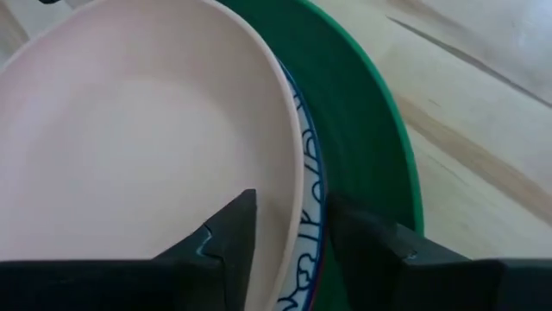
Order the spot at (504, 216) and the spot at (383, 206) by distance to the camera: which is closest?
The spot at (383, 206)

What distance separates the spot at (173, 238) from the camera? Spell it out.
Five inches

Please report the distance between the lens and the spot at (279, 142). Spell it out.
Five inches

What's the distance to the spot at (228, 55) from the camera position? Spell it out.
Five inches

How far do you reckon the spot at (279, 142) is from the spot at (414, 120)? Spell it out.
Three inches

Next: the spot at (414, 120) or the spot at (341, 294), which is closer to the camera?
The spot at (341, 294)

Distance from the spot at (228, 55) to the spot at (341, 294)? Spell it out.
Four inches

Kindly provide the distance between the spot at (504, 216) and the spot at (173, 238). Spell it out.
Six inches

